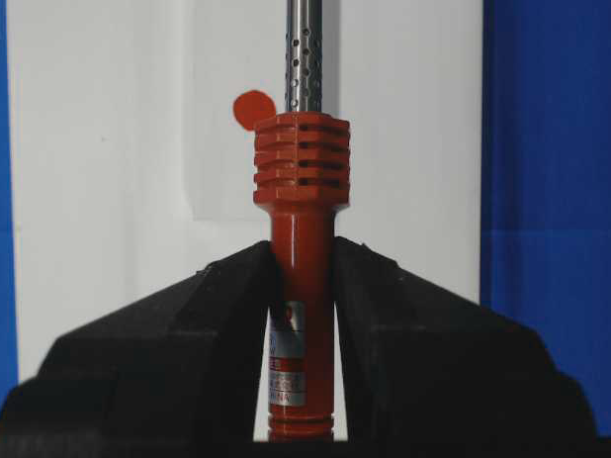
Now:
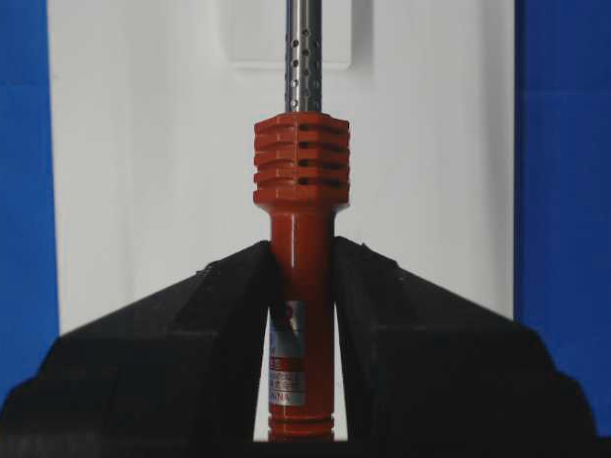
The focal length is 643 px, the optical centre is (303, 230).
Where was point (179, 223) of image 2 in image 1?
hidden
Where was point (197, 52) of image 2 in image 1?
[162, 202]
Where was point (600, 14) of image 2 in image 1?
[570, 154]
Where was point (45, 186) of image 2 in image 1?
[10, 333]
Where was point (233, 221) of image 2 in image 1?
hidden
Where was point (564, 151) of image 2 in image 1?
[532, 291]
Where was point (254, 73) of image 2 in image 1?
[220, 222]
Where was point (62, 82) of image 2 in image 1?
[26, 233]
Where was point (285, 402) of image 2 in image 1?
moved
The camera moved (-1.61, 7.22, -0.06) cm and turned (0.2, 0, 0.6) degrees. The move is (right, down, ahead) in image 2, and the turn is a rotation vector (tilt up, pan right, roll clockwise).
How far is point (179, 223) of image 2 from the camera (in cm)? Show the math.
Same point in image 1: hidden, so can't triangulate
Depth by eye ~ 30.6 cm
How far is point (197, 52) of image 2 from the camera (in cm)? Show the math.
Same point in image 1: (162, 202)
Lens distortion: small
With the camera's turn undone = (162, 202) rotated by (-0.2, 0, -0.6) degrees = (162, 206)
Disparity in y = 206 - 52 = 154 px
Pixels from centre = 206 - 230 = -24 px
Depth = (focal length * move down - pixels from centre * move ahead) / disparity = (643 * 7.22 - (-24) * (-0.06)) / 154 = (4642.46 - 1.44) / 154 = 4641.02 / 154 = 30.1 cm
